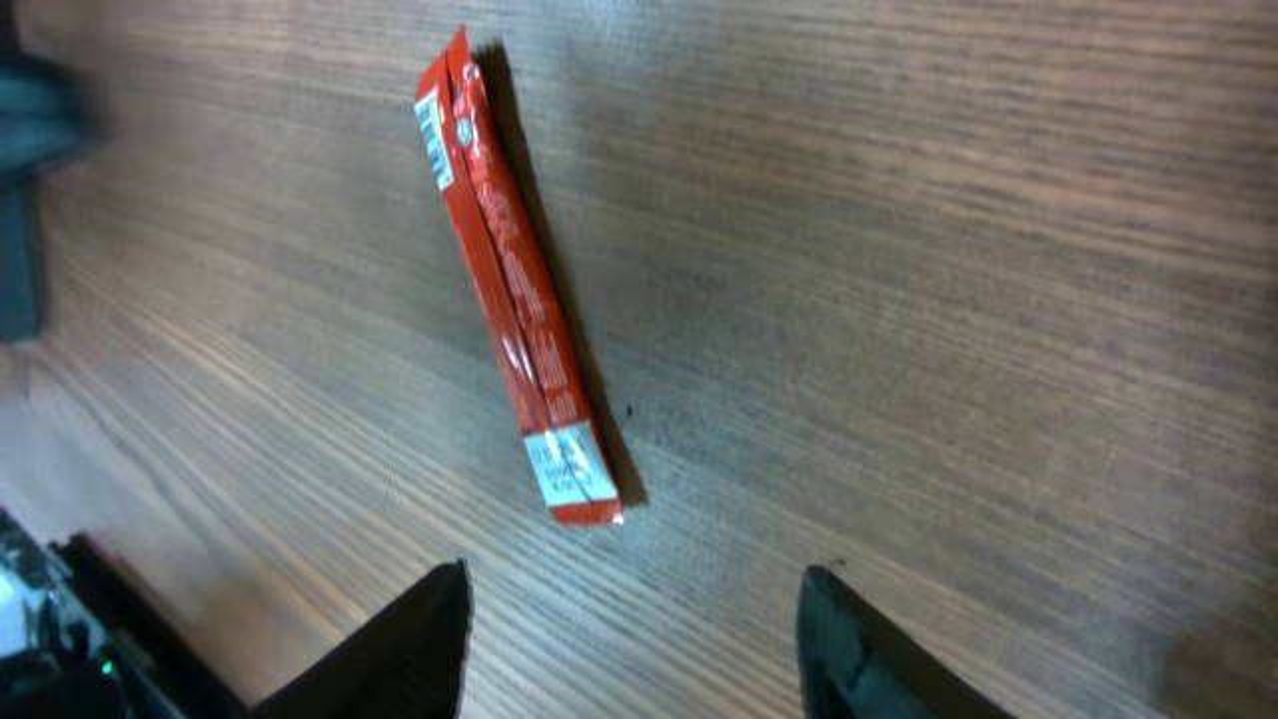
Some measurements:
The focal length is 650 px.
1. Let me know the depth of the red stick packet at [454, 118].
About 20.0 cm from the camera.
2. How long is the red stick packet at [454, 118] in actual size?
It comes to about 15.4 cm.
